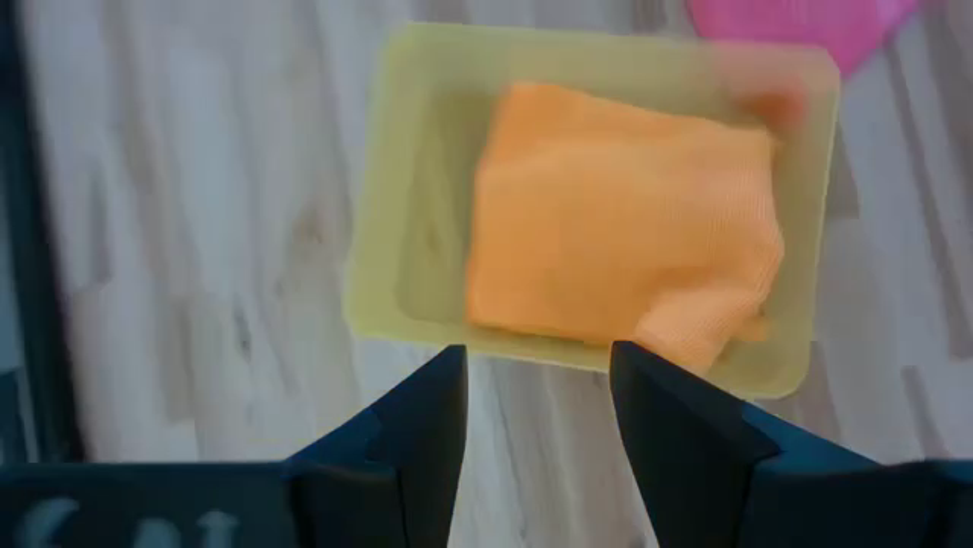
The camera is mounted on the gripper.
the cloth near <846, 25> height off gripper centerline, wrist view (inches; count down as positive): -4.0
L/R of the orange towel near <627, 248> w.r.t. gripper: right
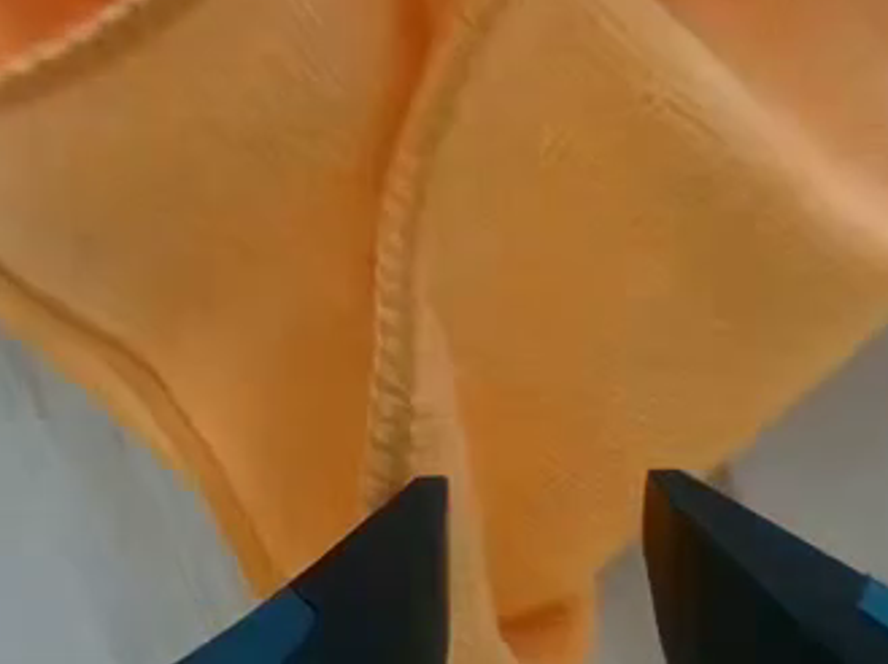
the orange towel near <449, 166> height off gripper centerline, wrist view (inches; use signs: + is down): -1.6
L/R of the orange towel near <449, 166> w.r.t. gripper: left
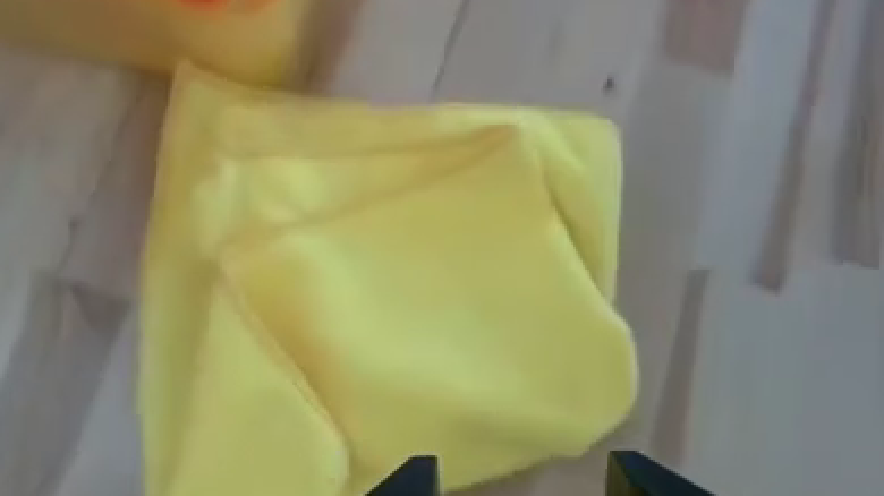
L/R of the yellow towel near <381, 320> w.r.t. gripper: left
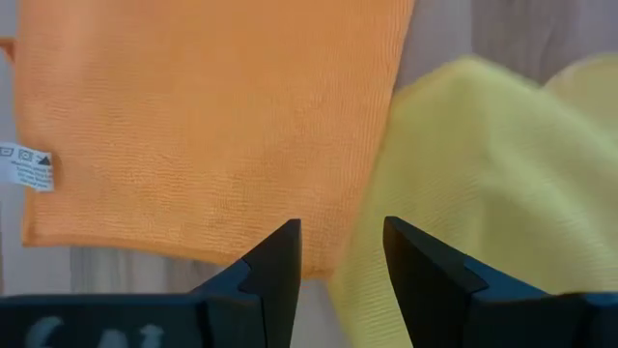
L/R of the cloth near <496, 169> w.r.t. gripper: right
